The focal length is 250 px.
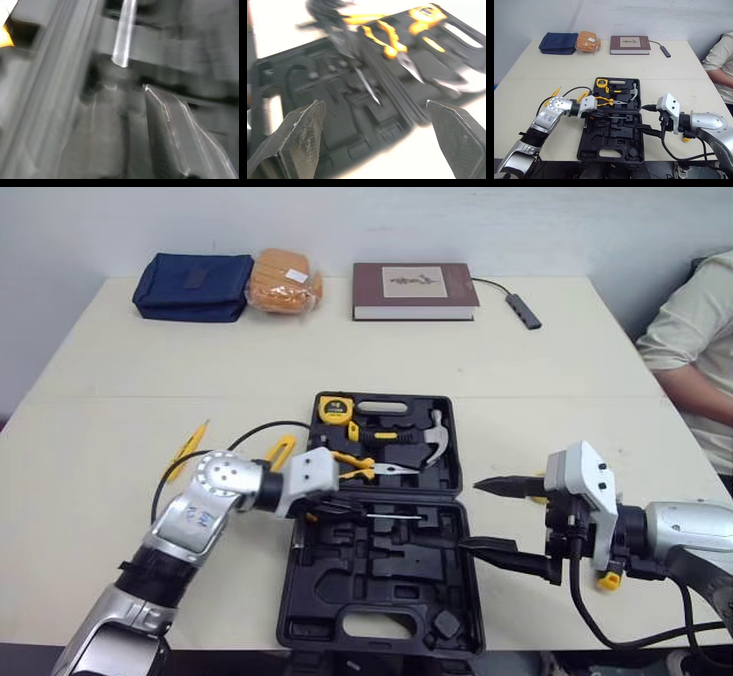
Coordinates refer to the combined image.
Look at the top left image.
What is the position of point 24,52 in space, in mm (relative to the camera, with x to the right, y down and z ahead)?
(-42, -16, 109)

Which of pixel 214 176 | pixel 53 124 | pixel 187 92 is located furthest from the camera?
pixel 187 92

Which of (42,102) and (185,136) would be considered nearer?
(185,136)

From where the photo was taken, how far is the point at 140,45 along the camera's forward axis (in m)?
0.13

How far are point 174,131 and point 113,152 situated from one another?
17 millimetres

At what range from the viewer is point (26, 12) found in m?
0.12

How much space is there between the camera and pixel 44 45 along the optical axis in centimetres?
11.3

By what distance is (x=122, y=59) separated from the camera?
0.12 meters

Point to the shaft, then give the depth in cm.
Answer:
[124,30], 13.4 cm

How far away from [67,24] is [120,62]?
3.3cm

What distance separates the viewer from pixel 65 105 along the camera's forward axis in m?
0.10

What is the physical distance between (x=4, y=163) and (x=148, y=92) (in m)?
0.06

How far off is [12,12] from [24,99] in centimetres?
5.2

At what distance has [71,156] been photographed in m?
0.07

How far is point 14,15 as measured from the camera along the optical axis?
0.12m

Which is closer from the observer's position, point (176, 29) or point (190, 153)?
point (190, 153)

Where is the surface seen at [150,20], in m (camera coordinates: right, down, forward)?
(0.019, -0.041, 0.147)

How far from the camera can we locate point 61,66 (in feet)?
0.36
